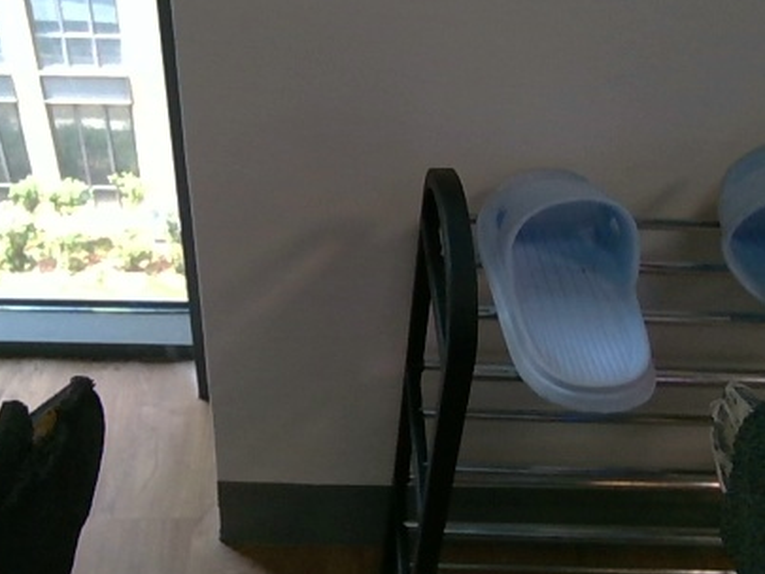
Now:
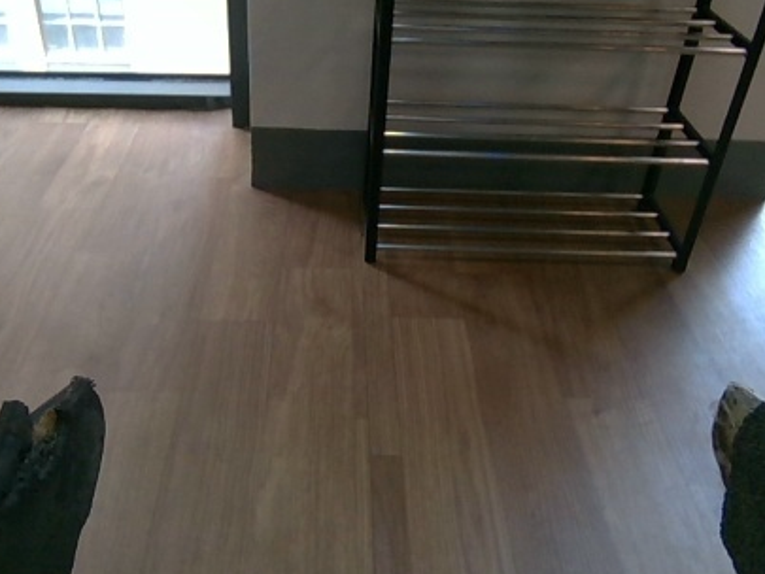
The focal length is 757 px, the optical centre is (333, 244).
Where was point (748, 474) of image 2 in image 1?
on the gripper
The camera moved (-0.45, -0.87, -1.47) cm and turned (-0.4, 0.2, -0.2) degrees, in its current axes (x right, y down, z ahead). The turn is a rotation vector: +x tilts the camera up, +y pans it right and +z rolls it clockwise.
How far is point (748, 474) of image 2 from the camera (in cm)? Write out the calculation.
Match in image 1: it moves with the camera, so can't triangulate
Estimated depth ~ 8.8 cm
